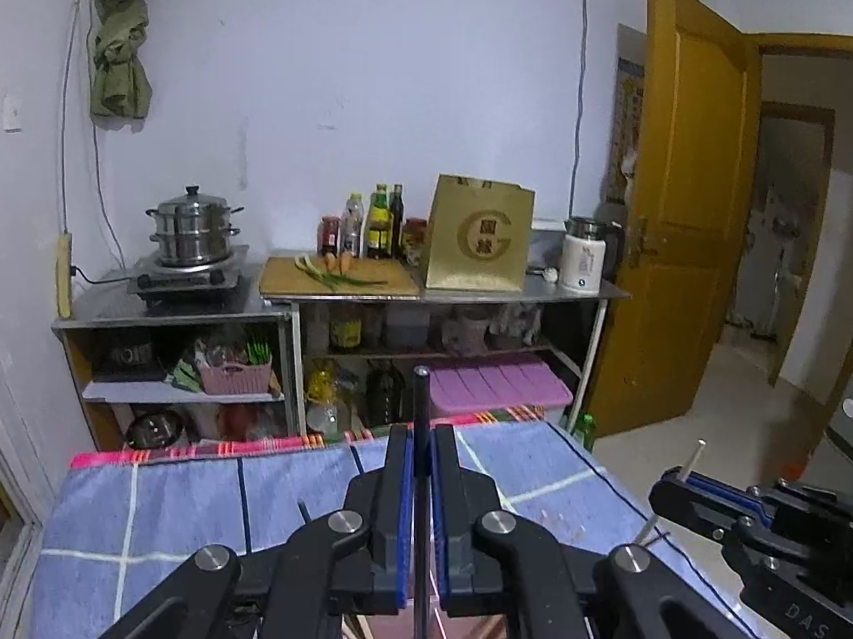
the gold paper bag located at (477,238) width across: 301 millimeters.
nearest pick (the gold paper bag located at (477,238), the blue checked cloth located at (123,525)): The blue checked cloth.
